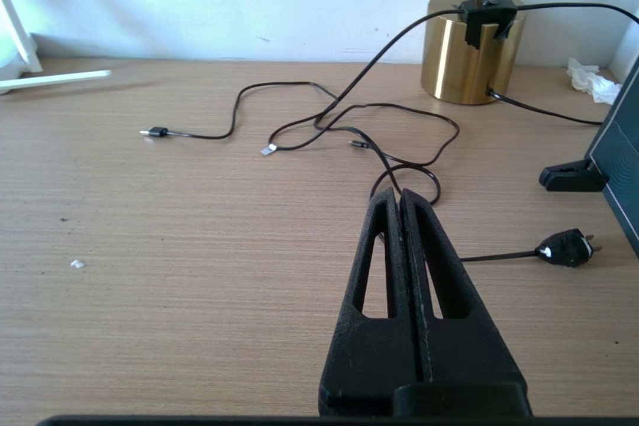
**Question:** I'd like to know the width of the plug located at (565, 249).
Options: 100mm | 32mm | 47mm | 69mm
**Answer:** 32mm

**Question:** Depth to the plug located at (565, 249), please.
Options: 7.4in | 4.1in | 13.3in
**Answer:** 13.3in

